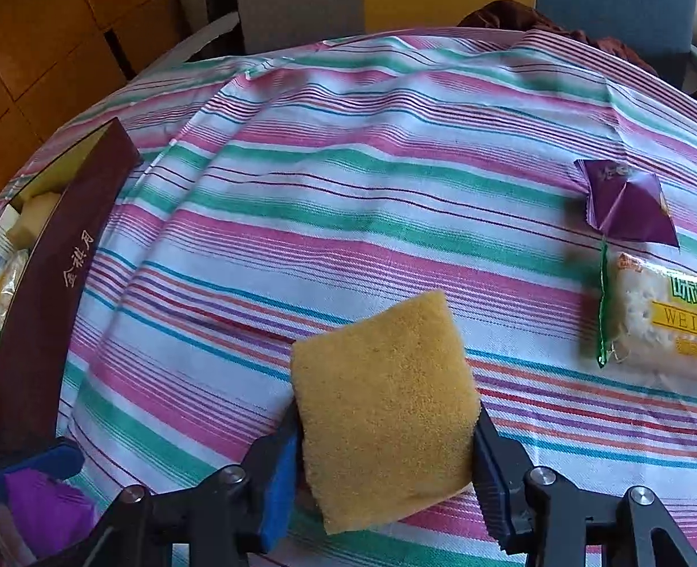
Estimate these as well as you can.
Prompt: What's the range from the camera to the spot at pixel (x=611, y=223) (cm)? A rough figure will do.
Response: The spot at pixel (x=611, y=223) lies at roughly 13 centimeters from the camera.

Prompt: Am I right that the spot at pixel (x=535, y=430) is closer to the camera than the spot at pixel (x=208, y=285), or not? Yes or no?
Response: yes

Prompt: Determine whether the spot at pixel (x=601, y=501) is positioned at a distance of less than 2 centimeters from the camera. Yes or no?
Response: no

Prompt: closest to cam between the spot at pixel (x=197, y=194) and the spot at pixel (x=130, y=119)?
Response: In the depth comparison of the spot at pixel (x=197, y=194) and the spot at pixel (x=130, y=119), the closer one is the spot at pixel (x=197, y=194).

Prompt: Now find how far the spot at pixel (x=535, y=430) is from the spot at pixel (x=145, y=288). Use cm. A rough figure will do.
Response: The distance separating the spot at pixel (x=145, y=288) and the spot at pixel (x=535, y=430) is roughly 20 centimeters.

